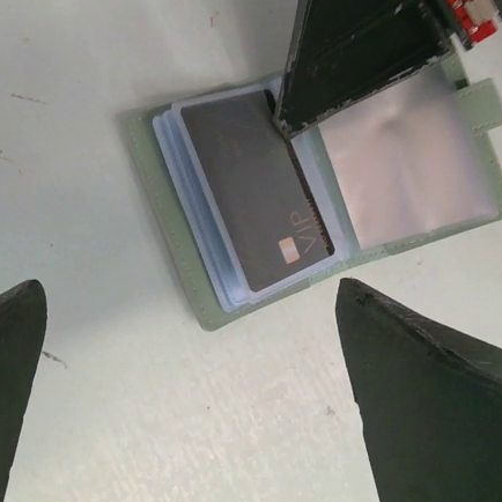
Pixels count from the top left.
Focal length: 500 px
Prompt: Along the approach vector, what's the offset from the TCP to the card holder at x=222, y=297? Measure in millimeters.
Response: 38 mm

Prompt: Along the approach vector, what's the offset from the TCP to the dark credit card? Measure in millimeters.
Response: 69 mm

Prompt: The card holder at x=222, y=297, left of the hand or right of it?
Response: right

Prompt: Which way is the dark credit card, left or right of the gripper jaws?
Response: right

